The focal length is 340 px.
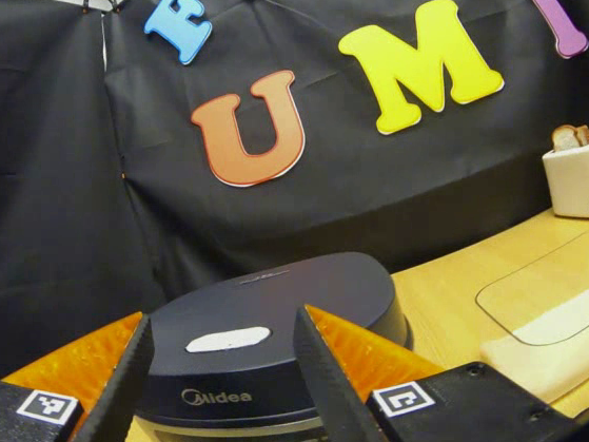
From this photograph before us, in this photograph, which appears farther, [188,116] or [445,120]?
[188,116]

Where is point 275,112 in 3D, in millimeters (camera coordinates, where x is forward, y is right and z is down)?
(764, -40, -294)

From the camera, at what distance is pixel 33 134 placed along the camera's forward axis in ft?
2.232

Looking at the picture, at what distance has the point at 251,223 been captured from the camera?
0.795 meters

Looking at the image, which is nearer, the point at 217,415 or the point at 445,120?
the point at 217,415

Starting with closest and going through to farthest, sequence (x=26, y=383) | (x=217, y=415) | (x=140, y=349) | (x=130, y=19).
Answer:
(x=26, y=383) → (x=140, y=349) → (x=217, y=415) → (x=130, y=19)

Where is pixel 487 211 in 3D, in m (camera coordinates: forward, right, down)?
(0.676, 0.445, -0.006)

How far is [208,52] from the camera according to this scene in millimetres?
800

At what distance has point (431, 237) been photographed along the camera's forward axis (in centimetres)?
72.2

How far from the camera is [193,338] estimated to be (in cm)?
19.8

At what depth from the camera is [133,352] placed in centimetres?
10.6

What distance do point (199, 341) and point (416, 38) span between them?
773 millimetres

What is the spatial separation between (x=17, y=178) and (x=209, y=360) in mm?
840

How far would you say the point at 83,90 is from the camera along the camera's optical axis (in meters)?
0.812

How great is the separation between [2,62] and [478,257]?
1.334m

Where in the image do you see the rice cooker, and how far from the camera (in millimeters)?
(248, 365), 147 millimeters

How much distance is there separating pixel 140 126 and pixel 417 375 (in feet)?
3.213

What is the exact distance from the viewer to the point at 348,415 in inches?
3.16
